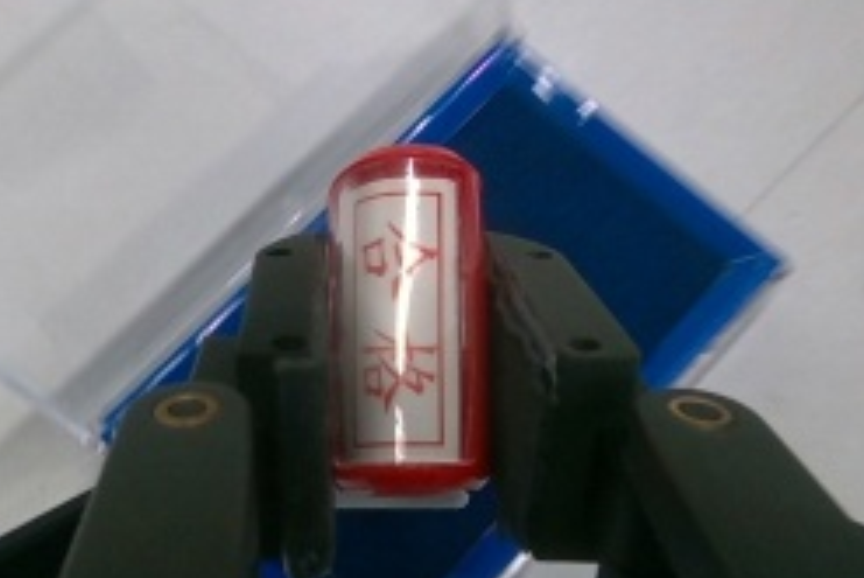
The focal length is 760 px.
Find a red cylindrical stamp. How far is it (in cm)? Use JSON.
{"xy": [407, 292], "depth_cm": 10.2}
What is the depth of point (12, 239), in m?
0.190
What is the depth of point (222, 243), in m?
0.188
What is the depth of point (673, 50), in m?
0.196
